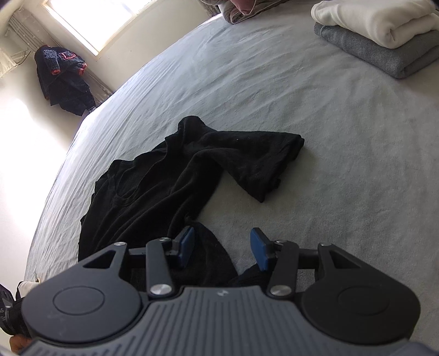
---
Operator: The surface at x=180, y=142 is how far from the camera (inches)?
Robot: About 11.7 inches.
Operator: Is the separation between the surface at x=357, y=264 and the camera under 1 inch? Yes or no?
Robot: No.
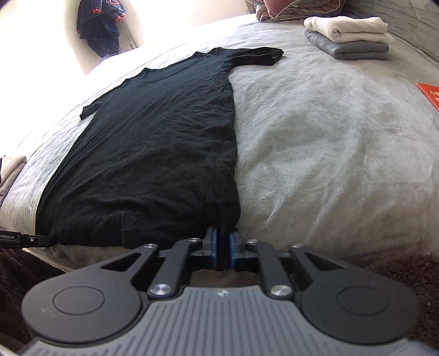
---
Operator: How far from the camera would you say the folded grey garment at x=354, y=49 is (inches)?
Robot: About 11.7 inches.
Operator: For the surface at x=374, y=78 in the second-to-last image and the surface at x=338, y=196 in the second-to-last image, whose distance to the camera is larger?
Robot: The surface at x=374, y=78 in the second-to-last image.
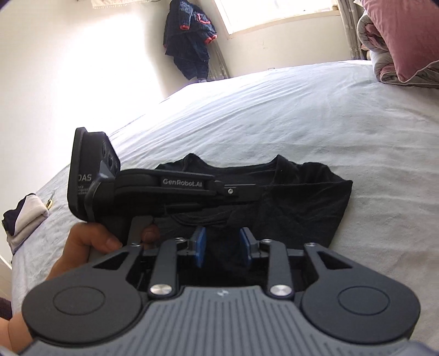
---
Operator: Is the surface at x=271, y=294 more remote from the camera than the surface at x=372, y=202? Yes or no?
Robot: No.
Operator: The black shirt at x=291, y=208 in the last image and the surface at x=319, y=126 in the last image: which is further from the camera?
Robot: The surface at x=319, y=126 in the last image.
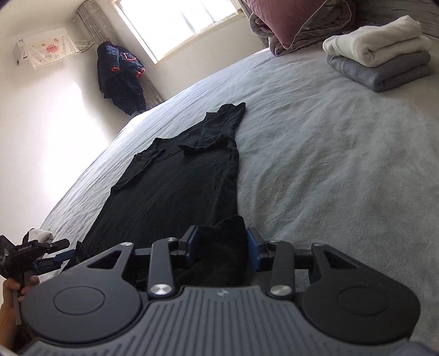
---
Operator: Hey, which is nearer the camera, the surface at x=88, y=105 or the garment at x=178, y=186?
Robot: The garment at x=178, y=186.
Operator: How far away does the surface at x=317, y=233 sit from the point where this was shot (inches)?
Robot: About 5.2 inches.
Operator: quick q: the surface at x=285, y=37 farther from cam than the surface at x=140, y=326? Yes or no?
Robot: Yes.
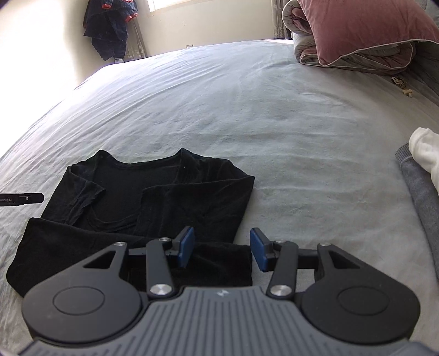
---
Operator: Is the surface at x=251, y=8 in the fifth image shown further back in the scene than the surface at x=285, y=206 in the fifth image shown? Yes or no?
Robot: Yes.
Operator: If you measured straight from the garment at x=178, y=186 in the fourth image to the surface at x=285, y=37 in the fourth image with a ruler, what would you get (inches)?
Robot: About 28.0 inches.
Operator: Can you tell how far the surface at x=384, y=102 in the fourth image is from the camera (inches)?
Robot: About 7.5 inches.
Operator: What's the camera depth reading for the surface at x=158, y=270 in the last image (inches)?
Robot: About 2.6 inches.
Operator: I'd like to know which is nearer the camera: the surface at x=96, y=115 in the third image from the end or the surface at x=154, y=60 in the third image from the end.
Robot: The surface at x=96, y=115 in the third image from the end.
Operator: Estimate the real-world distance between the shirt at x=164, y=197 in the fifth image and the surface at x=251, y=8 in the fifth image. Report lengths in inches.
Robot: About 90.0 inches.
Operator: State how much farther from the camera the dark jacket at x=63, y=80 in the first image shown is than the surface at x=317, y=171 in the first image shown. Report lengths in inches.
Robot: About 56.8 inches.
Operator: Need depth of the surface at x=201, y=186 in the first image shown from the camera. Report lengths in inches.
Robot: About 9.0 inches.
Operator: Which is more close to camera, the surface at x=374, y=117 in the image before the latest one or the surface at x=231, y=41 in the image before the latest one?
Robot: The surface at x=374, y=117 in the image before the latest one.
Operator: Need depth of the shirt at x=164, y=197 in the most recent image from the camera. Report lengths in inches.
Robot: About 9.6 inches.
